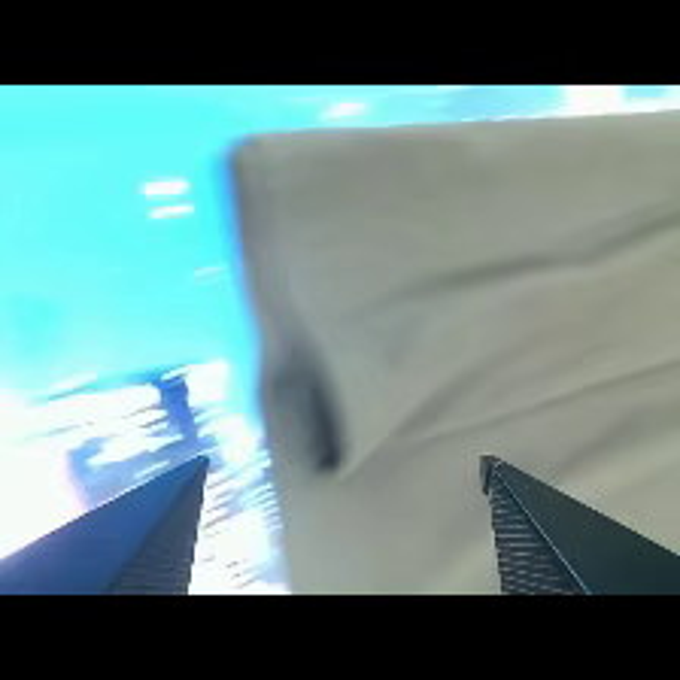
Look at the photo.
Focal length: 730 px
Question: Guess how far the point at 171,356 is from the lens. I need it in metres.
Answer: 0.328 m.

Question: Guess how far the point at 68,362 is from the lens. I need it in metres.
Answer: 0.313 m.

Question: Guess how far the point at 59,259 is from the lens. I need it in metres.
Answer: 0.311 m.

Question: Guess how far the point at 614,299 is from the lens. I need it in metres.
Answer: 0.406 m.

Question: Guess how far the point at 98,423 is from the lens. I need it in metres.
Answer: 0.318 m.

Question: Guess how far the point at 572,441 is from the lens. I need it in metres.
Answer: 0.398 m.

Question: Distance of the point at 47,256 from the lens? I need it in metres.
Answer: 0.309 m.

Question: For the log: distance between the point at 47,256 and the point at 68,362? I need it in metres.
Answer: 0.046 m.

